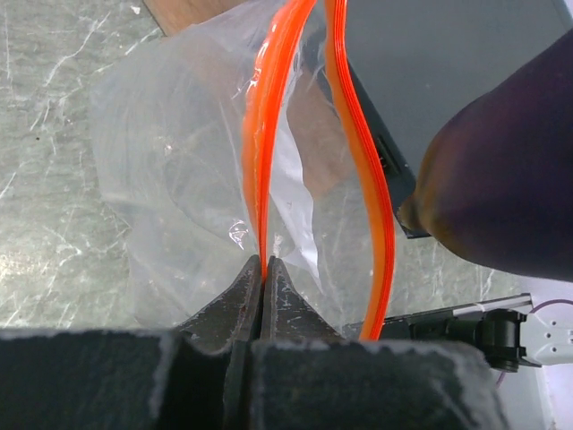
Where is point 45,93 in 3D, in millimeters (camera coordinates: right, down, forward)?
(-267, -134, 423)

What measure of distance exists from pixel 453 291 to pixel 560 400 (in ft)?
1.182

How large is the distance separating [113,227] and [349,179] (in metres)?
0.367

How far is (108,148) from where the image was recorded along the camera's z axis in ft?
1.462

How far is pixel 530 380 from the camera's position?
78.5 centimetres

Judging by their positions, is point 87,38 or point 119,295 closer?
point 119,295

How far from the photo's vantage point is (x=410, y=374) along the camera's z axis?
0.032m

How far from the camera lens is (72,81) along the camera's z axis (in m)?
0.440

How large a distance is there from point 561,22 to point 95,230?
52.4cm

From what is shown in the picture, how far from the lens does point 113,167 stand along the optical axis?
1.456 feet

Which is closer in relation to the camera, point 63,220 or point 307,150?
point 63,220

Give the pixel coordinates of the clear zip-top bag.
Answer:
[166, 170]

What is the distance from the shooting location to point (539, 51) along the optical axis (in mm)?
355

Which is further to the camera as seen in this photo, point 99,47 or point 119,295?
point 99,47

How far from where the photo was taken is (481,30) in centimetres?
32.2

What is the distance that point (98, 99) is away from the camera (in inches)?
17.75

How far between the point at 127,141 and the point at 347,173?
13.08 inches

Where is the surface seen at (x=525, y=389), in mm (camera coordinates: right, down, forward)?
(480, 350, 769)
